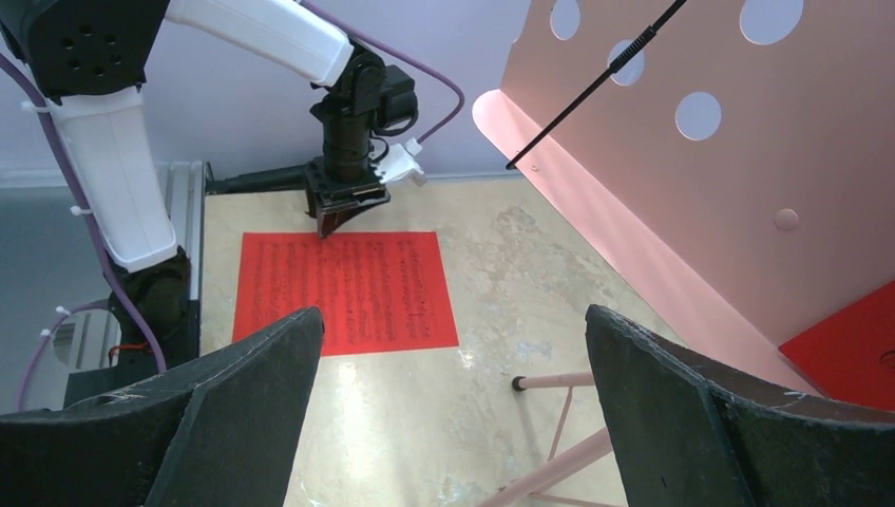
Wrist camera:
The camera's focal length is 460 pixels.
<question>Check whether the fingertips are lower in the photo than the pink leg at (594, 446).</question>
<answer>no</answer>
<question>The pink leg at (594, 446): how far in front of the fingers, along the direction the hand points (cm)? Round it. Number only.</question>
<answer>5</answer>
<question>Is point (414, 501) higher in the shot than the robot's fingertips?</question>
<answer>no</answer>
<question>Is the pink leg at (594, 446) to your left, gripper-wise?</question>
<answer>no</answer>
